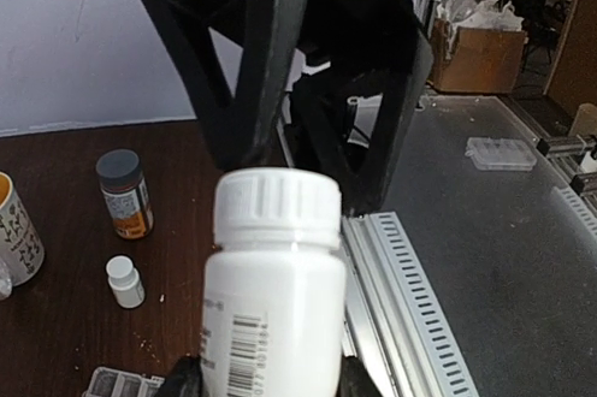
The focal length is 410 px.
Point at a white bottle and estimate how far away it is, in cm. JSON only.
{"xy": [275, 284], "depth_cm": 7.8}
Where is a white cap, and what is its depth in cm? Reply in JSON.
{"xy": [265, 203], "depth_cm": 8.3}
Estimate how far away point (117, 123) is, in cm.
75.9
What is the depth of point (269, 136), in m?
0.10
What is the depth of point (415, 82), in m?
0.15
